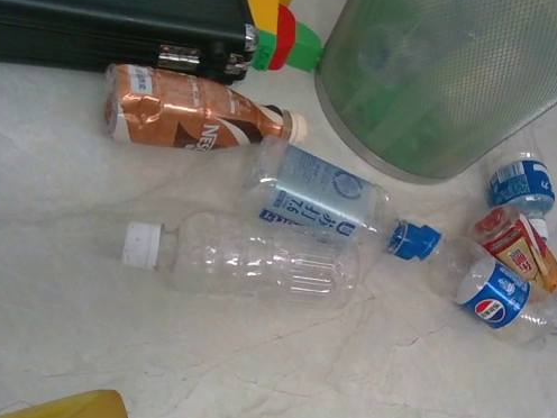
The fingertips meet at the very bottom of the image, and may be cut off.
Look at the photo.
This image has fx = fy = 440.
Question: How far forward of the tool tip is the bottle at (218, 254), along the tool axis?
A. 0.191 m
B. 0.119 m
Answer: A

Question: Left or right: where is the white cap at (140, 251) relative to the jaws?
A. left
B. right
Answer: A

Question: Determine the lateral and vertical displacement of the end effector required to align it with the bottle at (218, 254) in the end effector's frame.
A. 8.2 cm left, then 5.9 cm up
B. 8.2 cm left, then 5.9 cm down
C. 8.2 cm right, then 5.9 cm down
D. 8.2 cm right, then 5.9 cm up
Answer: B

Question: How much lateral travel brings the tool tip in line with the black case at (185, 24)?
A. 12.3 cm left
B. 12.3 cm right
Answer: A

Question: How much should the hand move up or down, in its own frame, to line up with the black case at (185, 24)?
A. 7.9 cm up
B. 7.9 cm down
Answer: A

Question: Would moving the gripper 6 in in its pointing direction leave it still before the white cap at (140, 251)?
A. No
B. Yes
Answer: B

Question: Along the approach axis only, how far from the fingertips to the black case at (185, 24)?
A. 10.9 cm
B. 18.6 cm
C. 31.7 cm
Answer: C

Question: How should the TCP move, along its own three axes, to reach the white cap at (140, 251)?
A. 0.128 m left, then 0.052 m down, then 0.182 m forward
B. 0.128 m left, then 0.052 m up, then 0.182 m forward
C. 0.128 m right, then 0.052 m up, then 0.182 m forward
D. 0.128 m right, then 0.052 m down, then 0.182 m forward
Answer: A

